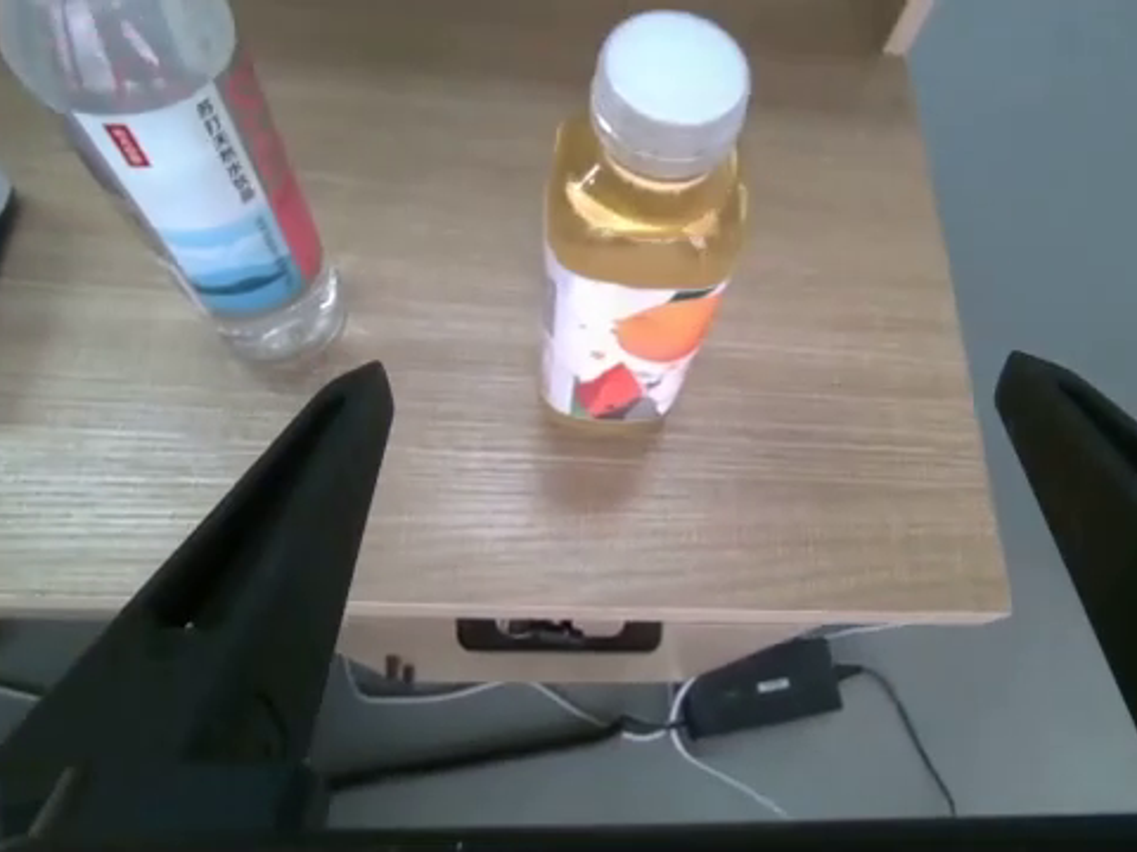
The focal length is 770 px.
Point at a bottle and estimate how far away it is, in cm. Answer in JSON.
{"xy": [136, 67], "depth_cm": 19.8}
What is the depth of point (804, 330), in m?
0.394
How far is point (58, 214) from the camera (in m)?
0.349
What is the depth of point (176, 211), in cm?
23.8
